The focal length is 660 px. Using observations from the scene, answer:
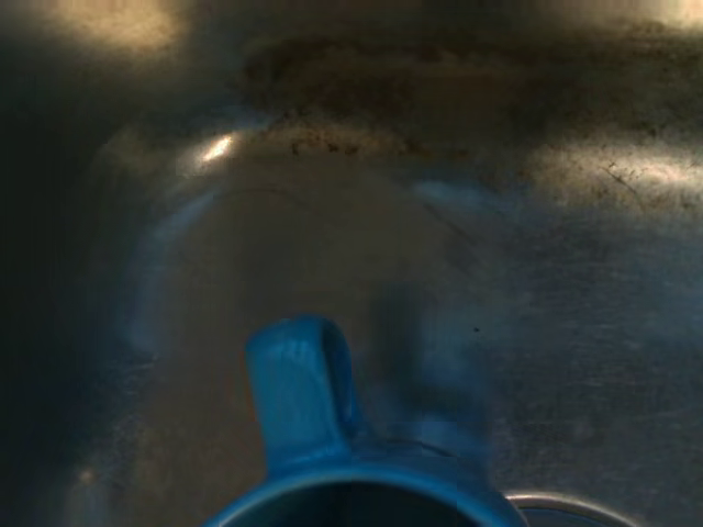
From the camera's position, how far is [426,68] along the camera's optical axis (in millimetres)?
185

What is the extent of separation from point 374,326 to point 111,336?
8.4 cm

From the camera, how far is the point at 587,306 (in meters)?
0.191

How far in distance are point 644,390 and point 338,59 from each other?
0.414 ft

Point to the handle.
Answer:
(299, 387)

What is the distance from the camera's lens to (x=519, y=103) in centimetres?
18.8

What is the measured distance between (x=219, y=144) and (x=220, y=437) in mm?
92

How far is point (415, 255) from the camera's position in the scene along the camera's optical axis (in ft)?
0.657

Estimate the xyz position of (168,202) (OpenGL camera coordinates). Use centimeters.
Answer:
(-6.1, 2.0, -20.9)

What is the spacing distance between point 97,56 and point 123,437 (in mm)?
117

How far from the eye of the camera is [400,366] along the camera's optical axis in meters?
0.200

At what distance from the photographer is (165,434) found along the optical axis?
212mm

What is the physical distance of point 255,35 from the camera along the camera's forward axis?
174mm

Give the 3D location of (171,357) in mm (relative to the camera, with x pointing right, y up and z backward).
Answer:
(-61, -29, -213)

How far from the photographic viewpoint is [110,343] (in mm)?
211
